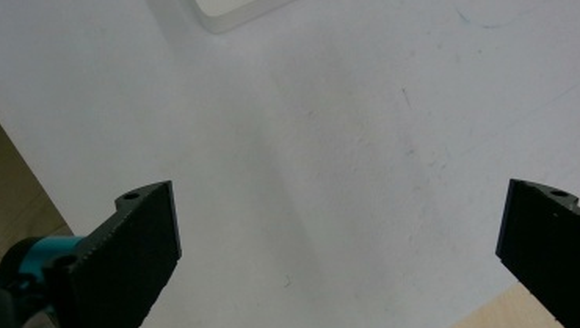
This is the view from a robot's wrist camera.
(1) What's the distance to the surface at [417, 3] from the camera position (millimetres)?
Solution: around 239 mm
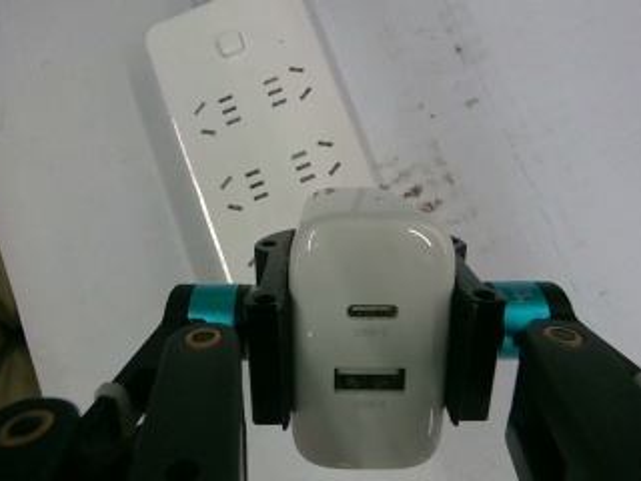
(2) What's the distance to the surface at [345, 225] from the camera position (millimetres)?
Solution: around 79 mm
